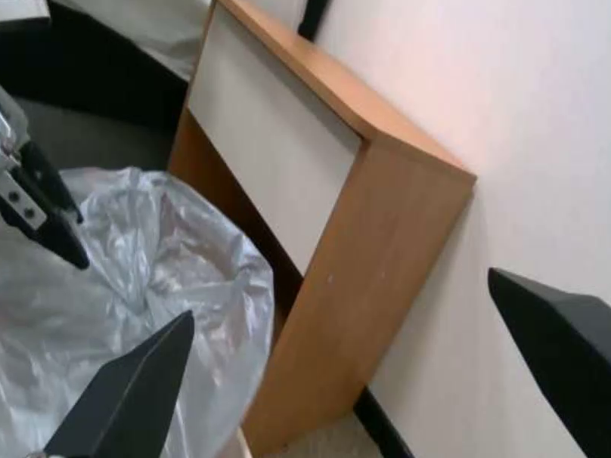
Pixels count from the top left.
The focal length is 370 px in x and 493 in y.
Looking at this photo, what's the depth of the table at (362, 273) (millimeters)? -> Approximately 522 millimeters.
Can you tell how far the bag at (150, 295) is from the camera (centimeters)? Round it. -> Approximately 32 centimeters.
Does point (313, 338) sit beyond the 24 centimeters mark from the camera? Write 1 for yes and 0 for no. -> 1
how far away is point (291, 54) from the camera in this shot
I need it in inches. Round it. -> Approximately 18 inches.
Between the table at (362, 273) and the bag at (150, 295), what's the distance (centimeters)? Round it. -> Approximately 29 centimeters.
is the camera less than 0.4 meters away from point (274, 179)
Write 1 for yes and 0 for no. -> 0
